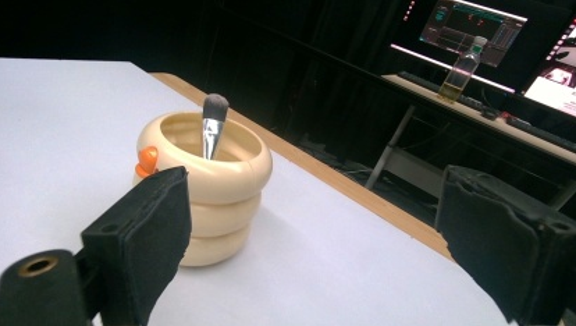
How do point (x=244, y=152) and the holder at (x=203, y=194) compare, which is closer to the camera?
The holder at (x=203, y=194)

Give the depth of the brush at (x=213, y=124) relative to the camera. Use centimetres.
26.0 cm

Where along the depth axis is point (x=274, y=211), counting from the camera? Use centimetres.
34.7 cm

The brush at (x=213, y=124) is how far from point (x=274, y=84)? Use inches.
56.5 in

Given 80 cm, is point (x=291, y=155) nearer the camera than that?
Yes

